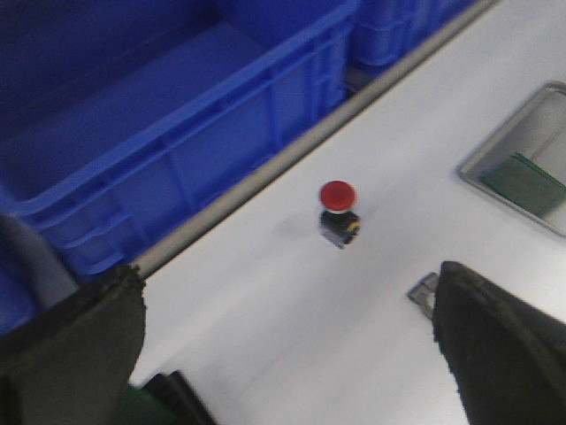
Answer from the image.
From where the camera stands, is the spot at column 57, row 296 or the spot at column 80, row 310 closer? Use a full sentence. Looking at the spot at column 57, row 296 and the spot at column 80, row 310, what sits nearer the lens is the spot at column 80, row 310.
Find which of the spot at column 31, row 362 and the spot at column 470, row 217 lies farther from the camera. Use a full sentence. Out of the spot at column 31, row 362 and the spot at column 470, row 217, the one further from the camera is the spot at column 470, row 217.
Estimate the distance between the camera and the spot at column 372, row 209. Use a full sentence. In camera coordinates, the spot at column 372, row 209 has a depth of 52 cm.
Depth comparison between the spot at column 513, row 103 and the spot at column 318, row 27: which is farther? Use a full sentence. Between the spot at column 513, row 103 and the spot at column 318, row 27, the object deeper in the scene is the spot at column 513, row 103.
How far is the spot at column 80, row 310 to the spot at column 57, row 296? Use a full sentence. The spot at column 80, row 310 and the spot at column 57, row 296 are 42 cm apart.
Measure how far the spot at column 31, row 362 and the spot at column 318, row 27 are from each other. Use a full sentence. The vector from the spot at column 31, row 362 to the spot at column 318, row 27 has a length of 44 cm.
